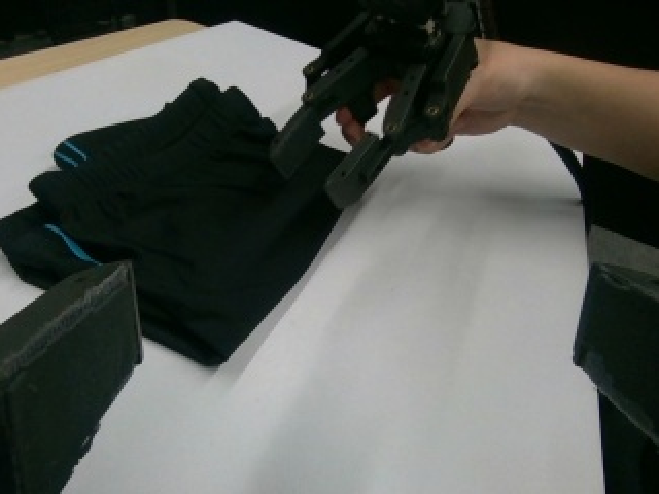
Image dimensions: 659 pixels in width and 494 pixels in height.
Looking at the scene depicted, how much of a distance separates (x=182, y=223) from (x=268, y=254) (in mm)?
57

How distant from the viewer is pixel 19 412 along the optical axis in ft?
0.172

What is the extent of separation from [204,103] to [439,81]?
0.617ft

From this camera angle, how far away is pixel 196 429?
0.196 metres

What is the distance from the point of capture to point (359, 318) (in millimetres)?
266

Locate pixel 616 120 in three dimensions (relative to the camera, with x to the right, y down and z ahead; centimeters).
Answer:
(21.2, -9.4, 33.4)

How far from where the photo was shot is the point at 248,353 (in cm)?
23.2

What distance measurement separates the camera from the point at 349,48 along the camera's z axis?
10.93 inches

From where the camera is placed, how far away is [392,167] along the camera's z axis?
40.9cm

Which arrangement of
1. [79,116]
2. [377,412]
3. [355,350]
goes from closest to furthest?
1. [377,412]
2. [355,350]
3. [79,116]

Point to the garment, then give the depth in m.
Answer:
(180,221), 0.274 m

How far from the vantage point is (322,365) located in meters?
0.236

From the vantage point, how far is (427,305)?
28.6cm

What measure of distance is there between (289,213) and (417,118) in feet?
0.344

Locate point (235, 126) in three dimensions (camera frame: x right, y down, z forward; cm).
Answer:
(-7.1, -9.0, 33.3)

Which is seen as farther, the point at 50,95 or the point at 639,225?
the point at 639,225

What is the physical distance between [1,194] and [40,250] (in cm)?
8.5

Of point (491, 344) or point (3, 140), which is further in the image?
point (3, 140)
